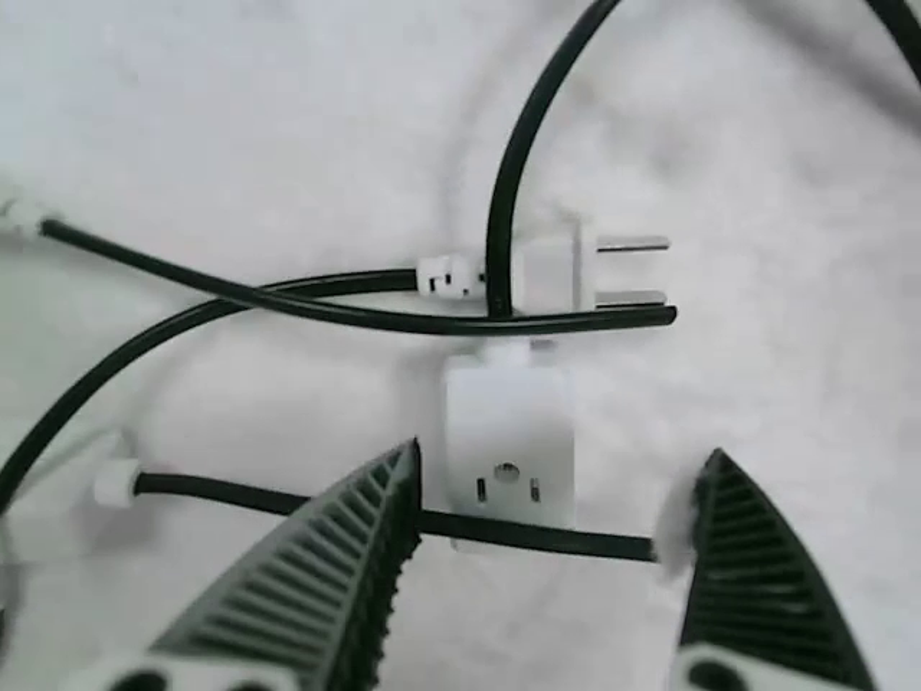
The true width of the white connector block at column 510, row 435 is 3 cm.
